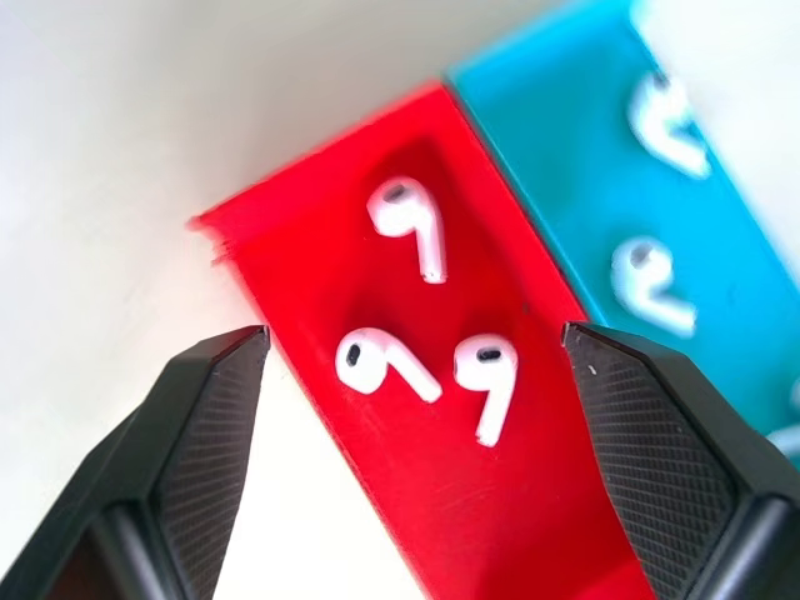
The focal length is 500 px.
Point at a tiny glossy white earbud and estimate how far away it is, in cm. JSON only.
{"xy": [401, 206], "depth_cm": 15.4}
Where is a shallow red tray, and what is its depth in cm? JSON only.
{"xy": [331, 284], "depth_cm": 16.6}
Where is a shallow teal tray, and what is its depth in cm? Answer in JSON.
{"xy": [593, 159], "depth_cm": 17.0}
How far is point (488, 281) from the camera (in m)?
0.166
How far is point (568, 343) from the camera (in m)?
0.105
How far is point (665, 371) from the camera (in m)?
0.071
